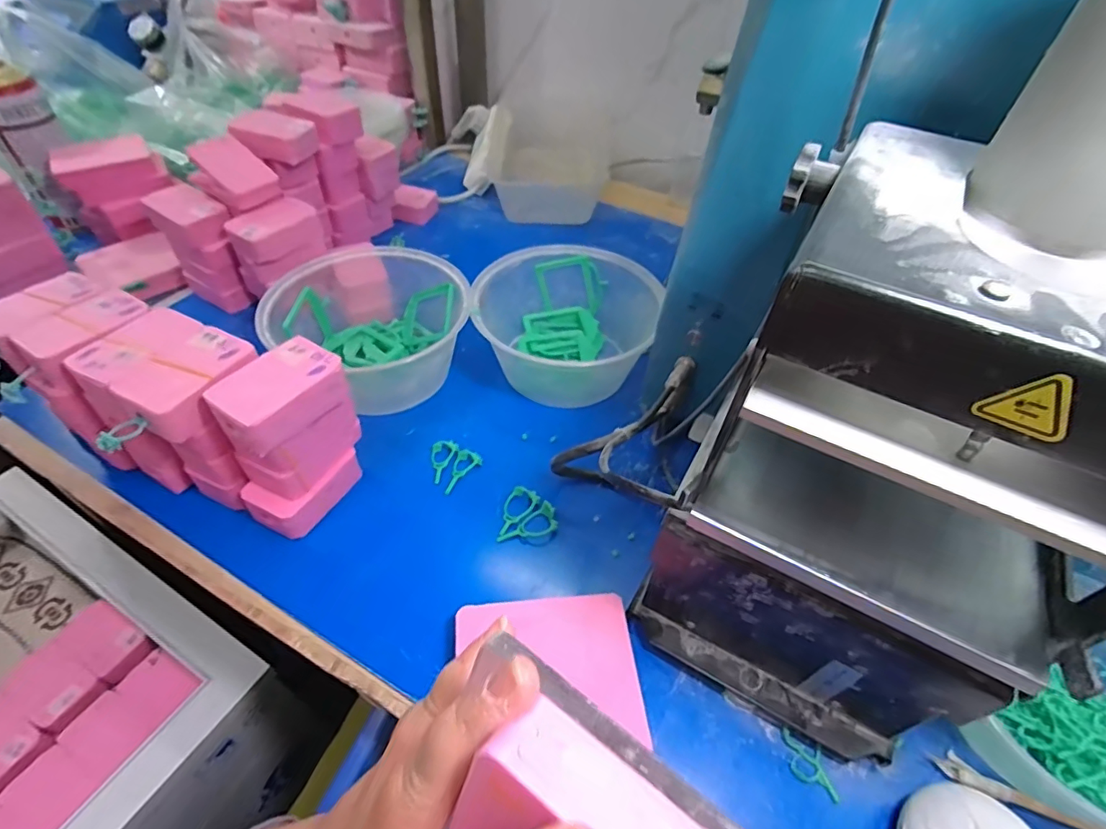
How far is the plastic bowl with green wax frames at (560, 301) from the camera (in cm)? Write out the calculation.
Opposite edges: (470, 305), (662, 305)
Real size ≈ 17.8 cm
Size in the image = 662 − 470 = 192 px
Focal length ≈ 540 px
Distance from the camera = focal length × real size / size in the image = 540 × 17.8 / 192 = 50.1 cm
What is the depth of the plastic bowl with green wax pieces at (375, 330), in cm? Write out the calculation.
Opposite edges: (255, 316), (469, 316)
Real size ≈ 18.9 cm
Size in the image = 469 − 255 = 214 px
Distance from the camera = focal length × real size / size in the image = 540 × 18.9 / 214 = 47.7 cm
